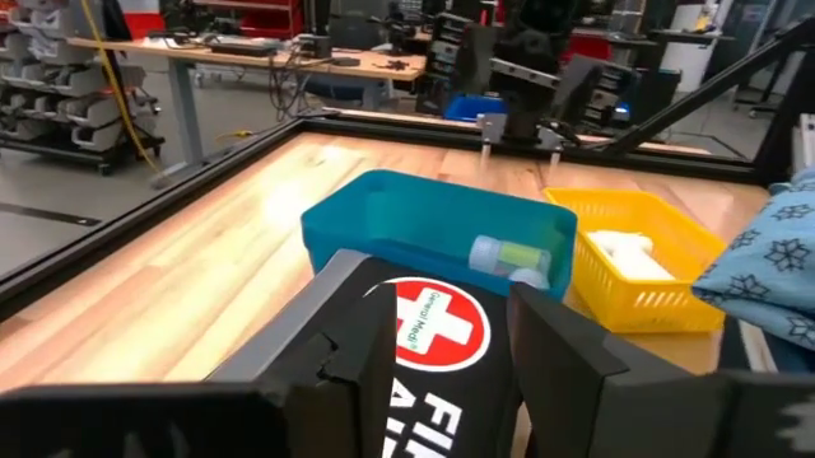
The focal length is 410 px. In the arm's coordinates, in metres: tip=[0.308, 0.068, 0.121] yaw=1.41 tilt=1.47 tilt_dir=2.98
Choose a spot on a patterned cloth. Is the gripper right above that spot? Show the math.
Patterned cloth: pixel (757, 284)
Where the gripper would land: below the image
Offset right in the image ≈ 0.132 m
Offset up in the image ≈ 0.053 m
Image right, in the arm's axes = (cos(yaw), sin(yaw)) = (cos(1.41), sin(1.41)) = (0.160, 0.987)
Image up, in the arm's axes = (-sin(yaw), cos(yaw)) = (-0.987, 0.160)
Move = offset right × image right + offset up × image up = 0.132 × (0.160, 0.987) + 0.053 × (-0.987, 0.160) = (-0.031, 0.139) m
Goal = tip + move = (0.308, 0.068) + (-0.031, 0.139) = (0.277, 0.207) m
Length of the move = √((-0.031)² + 0.139²) = 0.142 m
Lined up (within 0.02 m)? 0.142 ≥ 0.02, so no
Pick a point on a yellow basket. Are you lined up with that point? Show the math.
Yellow basket: pixel (634, 305)
Where the gripper would land: below the image
Offset right in the image ≈ 0.141 m
Offset up in the image ≈ 0.137 m
Image right, in the arm's axes = (cos(yaw), sin(yaw)) = (cos(1.41), sin(1.41)) = (0.160, 0.987)
Image up, in the arm's axes = (-sin(yaw), cos(yaw)) = (-0.987, 0.160)
Move = offset right × image right + offset up × image up = 0.141 × (0.160, 0.987) + 0.137 × (-0.987, 0.160) = (-0.113, 0.161) m
Goal = tip + move = (0.308, 0.068) + (-0.113, 0.161) = (0.195, 0.229) m
Length of the move = √((-0.113)² + 0.161²) = 0.197 m
Lined up (within 0.02 m)? 0.197 ≥ 0.02, so no
